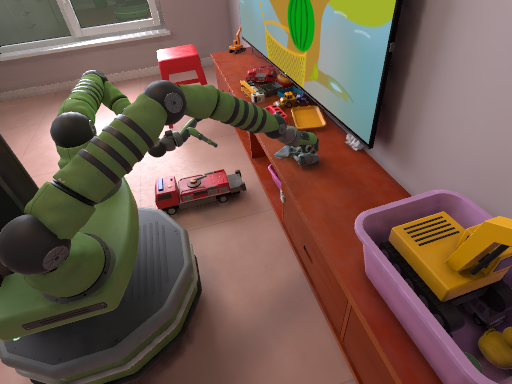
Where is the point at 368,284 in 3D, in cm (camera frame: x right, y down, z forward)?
(28.2, 23.2, 77.4)

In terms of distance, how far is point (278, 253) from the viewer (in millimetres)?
1336

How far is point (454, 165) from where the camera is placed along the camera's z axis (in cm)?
80.8

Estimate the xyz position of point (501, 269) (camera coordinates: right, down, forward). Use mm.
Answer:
(464, 146, 582)

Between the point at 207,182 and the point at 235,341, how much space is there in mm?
770

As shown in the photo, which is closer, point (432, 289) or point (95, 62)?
point (432, 289)

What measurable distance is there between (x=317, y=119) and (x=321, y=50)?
1.033 ft

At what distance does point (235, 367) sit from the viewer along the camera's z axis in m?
1.00

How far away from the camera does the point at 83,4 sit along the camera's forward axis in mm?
4030

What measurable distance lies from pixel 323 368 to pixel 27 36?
5.18 m

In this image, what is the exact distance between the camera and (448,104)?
2.559ft

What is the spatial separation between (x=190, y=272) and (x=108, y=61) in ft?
9.00

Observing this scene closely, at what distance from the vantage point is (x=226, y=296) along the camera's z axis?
1200 mm

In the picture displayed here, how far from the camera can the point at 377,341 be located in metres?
0.67

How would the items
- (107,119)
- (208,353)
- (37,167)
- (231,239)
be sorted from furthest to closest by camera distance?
(107,119)
(37,167)
(231,239)
(208,353)

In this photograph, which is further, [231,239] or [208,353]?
[231,239]

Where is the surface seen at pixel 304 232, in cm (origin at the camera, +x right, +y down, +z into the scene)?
(16.8, 14.1, 107.0)

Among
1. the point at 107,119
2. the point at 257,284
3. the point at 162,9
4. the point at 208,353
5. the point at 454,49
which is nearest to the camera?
the point at 454,49

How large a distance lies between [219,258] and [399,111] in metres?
0.90

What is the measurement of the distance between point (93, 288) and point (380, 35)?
99.1 cm

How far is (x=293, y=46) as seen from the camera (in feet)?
4.64

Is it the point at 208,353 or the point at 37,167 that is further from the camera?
the point at 37,167

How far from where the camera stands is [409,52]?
0.86m
